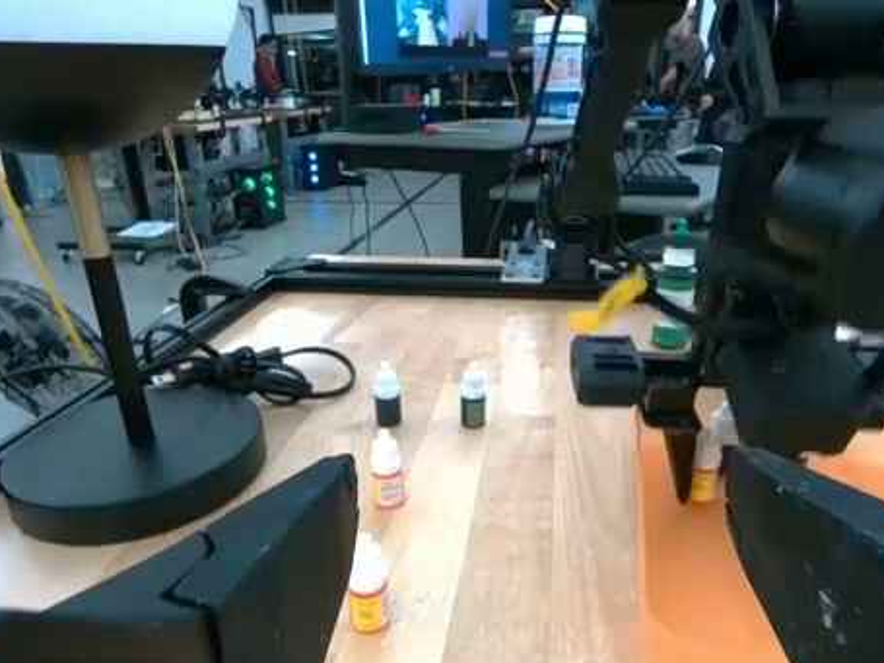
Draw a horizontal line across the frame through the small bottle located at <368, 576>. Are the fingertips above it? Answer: yes
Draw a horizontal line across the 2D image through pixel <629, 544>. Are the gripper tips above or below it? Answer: above
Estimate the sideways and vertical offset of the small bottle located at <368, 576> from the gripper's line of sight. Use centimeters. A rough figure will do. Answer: 6 left, 14 down
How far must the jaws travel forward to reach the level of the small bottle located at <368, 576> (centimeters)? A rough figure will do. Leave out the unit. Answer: 14
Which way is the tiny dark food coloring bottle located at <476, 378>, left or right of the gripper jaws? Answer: left
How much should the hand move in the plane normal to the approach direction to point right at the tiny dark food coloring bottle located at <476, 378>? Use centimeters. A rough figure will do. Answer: 1 left, 12 down
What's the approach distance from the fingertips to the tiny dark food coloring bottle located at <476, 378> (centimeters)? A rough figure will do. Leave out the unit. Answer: 35
